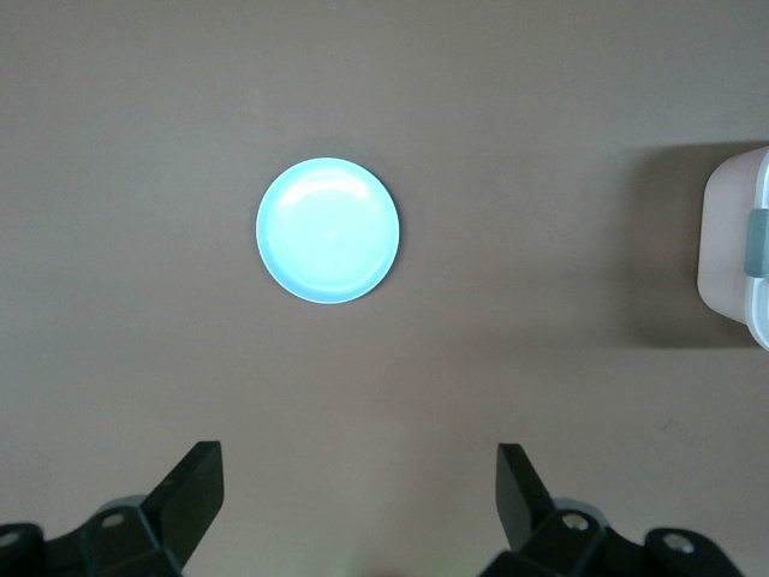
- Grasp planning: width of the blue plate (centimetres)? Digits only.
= 18.7
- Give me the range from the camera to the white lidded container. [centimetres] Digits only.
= 48.9
